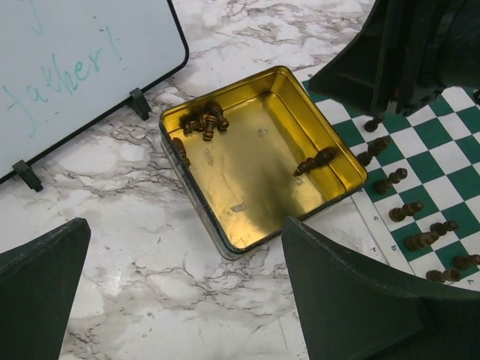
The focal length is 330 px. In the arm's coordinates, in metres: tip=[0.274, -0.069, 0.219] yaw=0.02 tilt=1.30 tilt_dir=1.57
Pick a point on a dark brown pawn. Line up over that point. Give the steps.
Dark brown pawn: pixel (463, 262)
Going straight down, the gripper lands at: (180, 284)
Offset right in the image ≈ 0.311 m
Offset up in the image ≈ 0.020 m
Image right, in the arm's axes = (cos(yaw), sin(yaw)) = (cos(0.02), sin(0.02)) = (1.000, 0.020)
Image up, in the arm's axes = (-sin(yaw), cos(yaw)) = (-0.020, 1.000)
Move = offset right × image right + offset up × image up = 0.311 × (1.000, 0.020) + 0.020 × (-0.020, 1.000) = (0.311, 0.026) m
Target = tip + move = (0.274, -0.069) + (0.311, 0.026) = (0.585, -0.043) m
Length of the move = √(0.311² + 0.026²) = 0.312 m
Lined up before the move (within 0.02 m)? 0.312 ≥ 0.02, so no
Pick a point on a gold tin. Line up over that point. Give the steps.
Gold tin: pixel (247, 193)
Going straight down, the gripper lands at: (180, 284)
Offset right in the image ≈ 0.075 m
Offset up in the image ≈ 0.102 m
Image right, in the arm's axes = (cos(yaw), sin(yaw)) = (cos(0.02), sin(0.02)) = (1.000, 0.020)
Image up, in the arm's axes = (-sin(yaw), cos(yaw)) = (-0.020, 1.000)
Move = offset right × image right + offset up × image up = 0.075 × (1.000, 0.020) + 0.102 × (-0.020, 1.000) = (0.073, 0.103) m
Target = tip + move = (0.274, -0.069) + (0.073, 0.103) = (0.347, 0.034) m
Length of the move = √(0.073² + 0.103²) = 0.126 m
Lined up before the move (within 0.02 m)? 0.126 ≥ 0.02, so no
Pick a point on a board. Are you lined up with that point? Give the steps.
Board: pixel (6, 73)
Going straight down, the gripper lands at: (180, 284)
Offset right in the image ≈ -0.171 m
Offset up in the image ≈ 0.182 m
Image right, in the arm's axes = (cos(yaw), sin(yaw)) = (cos(0.02), sin(0.02)) = (1.000, 0.020)
Image up, in the arm's axes = (-sin(yaw), cos(yaw)) = (-0.020, 1.000)
Move = offset right × image right + offset up × image up = -0.171 × (1.000, 0.020) + 0.182 × (-0.020, 1.000) = (-0.175, 0.179) m
Target = tip + move = (0.274, -0.069) + (-0.175, 0.179) = (0.099, 0.110) m
Length of the move = √((-0.175)² + 0.179²) = 0.250 m
Lined up (within 0.02 m)? 0.250 ≥ 0.02, so no
